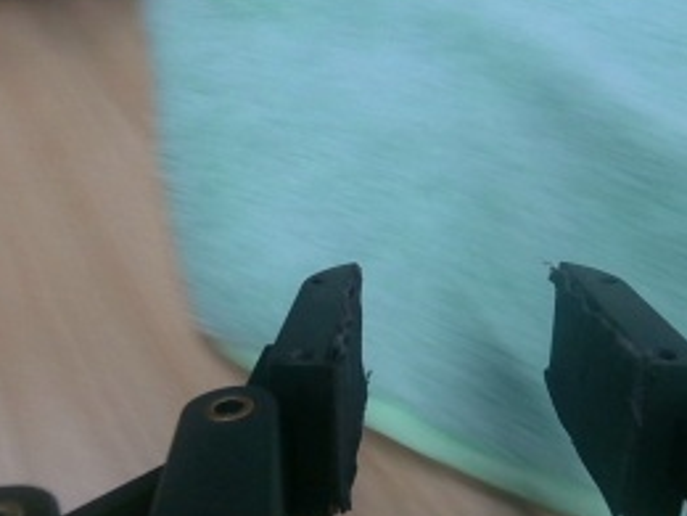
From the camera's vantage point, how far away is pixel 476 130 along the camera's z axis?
16.8 centimetres

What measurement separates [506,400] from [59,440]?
0.107 meters

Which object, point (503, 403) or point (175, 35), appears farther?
point (175, 35)

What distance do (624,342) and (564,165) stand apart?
0.308 ft

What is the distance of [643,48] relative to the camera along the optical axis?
172 mm

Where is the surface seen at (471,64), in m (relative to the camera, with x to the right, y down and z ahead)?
(0.041, -0.062, 0.182)

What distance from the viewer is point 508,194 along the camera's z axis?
15.5cm

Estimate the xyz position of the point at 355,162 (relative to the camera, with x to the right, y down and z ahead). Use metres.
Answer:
(0.004, -0.028, 0.170)

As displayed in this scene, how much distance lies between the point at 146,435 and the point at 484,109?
0.129m

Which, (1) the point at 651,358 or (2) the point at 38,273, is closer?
(1) the point at 651,358

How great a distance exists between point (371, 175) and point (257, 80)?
58 mm

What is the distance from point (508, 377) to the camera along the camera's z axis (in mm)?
130

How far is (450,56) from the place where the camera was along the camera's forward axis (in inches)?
7.31

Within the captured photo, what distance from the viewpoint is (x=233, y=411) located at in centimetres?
7.2

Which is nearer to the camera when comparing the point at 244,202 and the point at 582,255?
the point at 582,255

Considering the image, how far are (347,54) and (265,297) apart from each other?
91 millimetres

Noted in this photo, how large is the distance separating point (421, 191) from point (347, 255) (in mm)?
28

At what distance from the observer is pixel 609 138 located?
158 millimetres

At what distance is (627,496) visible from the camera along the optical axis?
0.072 m

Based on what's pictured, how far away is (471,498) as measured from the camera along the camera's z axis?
0.389ft

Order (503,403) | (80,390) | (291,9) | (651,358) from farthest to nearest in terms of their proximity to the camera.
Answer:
(291,9)
(80,390)
(503,403)
(651,358)

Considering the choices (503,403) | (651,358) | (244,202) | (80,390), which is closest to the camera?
(651,358)

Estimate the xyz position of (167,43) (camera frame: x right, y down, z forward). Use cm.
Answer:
(-6.2, -7.6, 21.5)
